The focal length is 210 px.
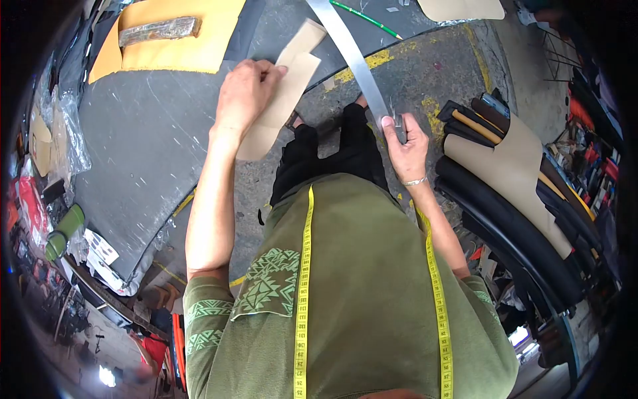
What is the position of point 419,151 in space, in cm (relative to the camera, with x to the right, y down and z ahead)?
(15.8, -9.3, 30.0)

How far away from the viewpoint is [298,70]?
11.02 inches

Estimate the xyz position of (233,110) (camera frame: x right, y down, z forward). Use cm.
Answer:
(-11.0, -12.0, 21.3)

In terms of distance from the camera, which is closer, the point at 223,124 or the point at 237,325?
the point at 237,325

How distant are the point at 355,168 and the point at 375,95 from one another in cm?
29.1

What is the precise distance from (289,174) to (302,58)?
337 millimetres

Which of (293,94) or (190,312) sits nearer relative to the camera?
(190,312)

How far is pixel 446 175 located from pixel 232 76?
1.605 metres

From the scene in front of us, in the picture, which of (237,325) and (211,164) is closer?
(237,325)

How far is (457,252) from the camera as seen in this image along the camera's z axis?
337 millimetres

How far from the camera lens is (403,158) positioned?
30.8 centimetres

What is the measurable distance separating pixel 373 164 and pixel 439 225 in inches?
11.62

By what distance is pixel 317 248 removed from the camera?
0.261 meters

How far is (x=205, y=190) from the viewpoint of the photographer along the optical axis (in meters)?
0.241

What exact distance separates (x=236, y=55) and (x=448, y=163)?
1.570m

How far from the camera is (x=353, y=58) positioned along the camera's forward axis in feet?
0.747

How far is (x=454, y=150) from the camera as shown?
1220 mm

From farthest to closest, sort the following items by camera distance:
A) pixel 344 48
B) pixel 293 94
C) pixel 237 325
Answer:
1. pixel 293 94
2. pixel 344 48
3. pixel 237 325

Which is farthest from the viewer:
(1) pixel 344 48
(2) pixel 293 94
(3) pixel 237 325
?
(2) pixel 293 94

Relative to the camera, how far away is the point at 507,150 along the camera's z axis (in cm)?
92.0

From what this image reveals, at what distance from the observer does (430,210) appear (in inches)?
13.23

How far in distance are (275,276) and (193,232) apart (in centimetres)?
14.6

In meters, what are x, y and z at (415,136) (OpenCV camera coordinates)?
(0.150, -0.116, 0.291)
